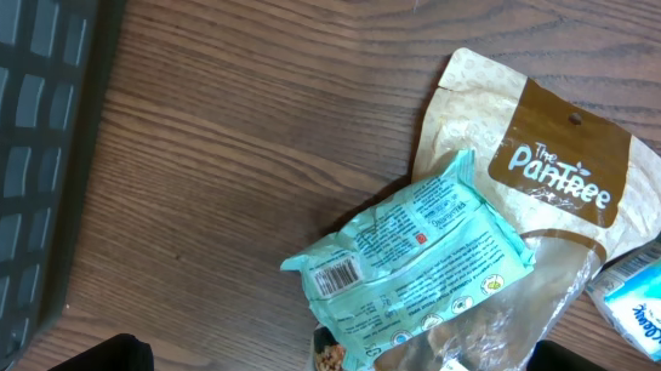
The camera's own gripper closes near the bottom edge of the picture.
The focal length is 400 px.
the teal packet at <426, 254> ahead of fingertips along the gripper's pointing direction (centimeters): 11
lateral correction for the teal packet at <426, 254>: right
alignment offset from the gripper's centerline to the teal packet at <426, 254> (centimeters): right 5 and down 4
